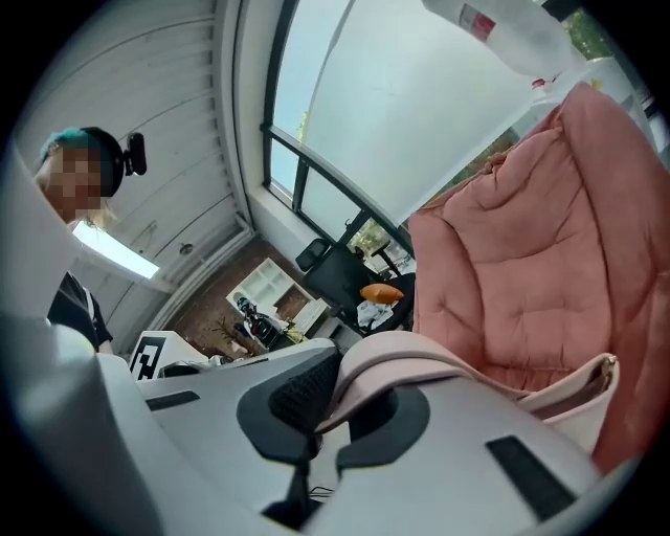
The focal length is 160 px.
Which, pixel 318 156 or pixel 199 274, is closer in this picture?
pixel 318 156

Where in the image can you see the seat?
(534, 273)

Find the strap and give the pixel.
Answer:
[419, 360]

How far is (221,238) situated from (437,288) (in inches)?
143.19

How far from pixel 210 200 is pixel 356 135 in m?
2.40

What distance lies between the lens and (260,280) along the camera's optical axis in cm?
285.5

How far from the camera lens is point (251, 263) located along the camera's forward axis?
3.10 m

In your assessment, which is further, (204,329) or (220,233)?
(220,233)

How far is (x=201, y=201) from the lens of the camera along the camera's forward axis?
1.86 m

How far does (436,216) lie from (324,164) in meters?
1.43

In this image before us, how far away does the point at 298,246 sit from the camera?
2.52 m

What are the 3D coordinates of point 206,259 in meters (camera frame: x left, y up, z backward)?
(2.551, 0.258, -2.509)

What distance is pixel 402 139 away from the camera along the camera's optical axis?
3.050 feet

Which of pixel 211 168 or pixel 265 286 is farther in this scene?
pixel 265 286

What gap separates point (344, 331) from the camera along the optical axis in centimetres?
313.8

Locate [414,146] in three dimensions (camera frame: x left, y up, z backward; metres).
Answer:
(-0.546, 0.933, -0.919)

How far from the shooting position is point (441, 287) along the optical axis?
1.406 feet

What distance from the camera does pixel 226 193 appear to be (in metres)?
2.21

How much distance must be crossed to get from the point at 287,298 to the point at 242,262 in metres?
1.26
